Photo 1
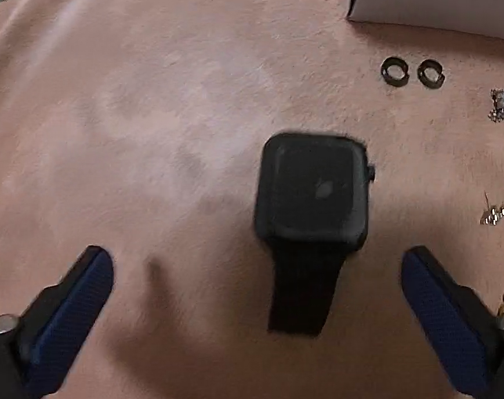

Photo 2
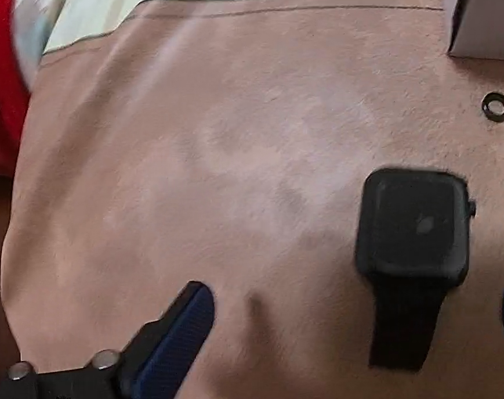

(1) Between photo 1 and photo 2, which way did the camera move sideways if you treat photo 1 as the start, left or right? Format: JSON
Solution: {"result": "left"}
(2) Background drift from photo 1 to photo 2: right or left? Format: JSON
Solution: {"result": "right"}
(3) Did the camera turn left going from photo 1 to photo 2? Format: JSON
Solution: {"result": "yes"}
